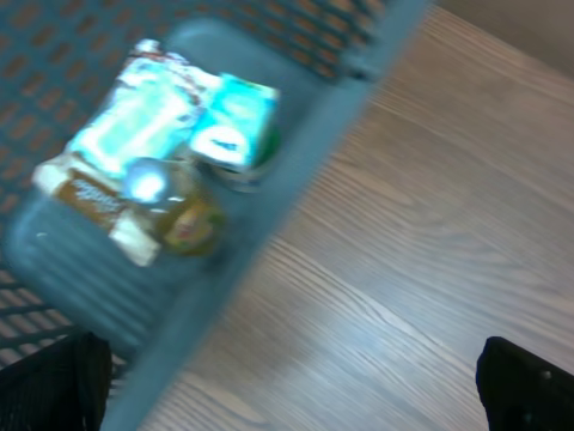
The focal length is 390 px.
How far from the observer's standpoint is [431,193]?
45.0 cm

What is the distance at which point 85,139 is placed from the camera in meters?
0.346

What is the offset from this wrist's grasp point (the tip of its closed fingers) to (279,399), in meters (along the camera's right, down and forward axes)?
(-0.008, 0.154, 0.301)

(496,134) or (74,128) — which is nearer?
(74,128)

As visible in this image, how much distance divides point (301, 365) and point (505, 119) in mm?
381

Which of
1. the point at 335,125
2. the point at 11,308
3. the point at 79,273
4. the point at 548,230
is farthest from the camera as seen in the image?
the point at 548,230

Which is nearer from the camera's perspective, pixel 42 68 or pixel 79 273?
pixel 42 68

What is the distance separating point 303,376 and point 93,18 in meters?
0.402

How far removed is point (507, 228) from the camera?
0.440m

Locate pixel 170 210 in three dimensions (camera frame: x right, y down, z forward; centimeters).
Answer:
(-7.8, -0.4, 26.1)

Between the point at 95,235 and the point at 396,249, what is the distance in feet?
1.061

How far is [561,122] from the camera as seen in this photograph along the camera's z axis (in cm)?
47.3

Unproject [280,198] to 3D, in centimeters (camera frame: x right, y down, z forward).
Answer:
(-0.3, -0.7, 16.2)

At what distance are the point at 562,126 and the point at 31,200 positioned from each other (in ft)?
2.020

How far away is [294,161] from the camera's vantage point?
0.546 ft

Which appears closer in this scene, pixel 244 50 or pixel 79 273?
pixel 79 273

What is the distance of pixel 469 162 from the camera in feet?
1.508

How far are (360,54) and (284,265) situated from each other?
28.9 centimetres

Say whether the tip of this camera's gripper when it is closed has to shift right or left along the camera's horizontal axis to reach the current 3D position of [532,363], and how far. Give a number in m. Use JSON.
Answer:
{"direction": "right", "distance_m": 0.049}

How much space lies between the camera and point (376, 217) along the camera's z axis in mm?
442

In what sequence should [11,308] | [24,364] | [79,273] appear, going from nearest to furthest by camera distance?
[24,364]
[11,308]
[79,273]

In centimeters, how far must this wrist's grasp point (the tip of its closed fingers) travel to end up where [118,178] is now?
31.0

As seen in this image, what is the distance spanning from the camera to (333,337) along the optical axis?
411 millimetres

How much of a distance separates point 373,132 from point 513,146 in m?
0.171

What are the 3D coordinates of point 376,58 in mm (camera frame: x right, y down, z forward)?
(39, -69, 170)

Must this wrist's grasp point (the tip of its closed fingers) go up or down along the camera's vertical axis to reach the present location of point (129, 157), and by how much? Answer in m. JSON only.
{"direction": "up", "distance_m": 0.088}

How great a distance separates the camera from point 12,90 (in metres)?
0.331
